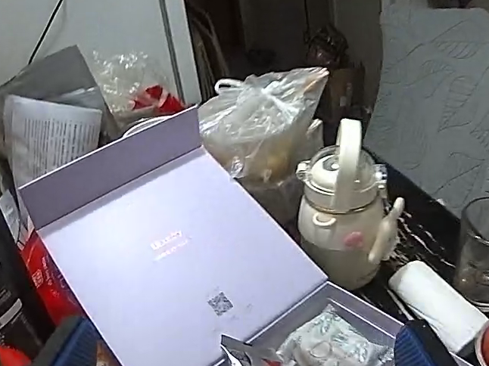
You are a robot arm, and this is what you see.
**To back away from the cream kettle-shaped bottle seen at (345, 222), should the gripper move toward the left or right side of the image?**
Left

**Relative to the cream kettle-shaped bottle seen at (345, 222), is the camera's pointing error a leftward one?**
Yes

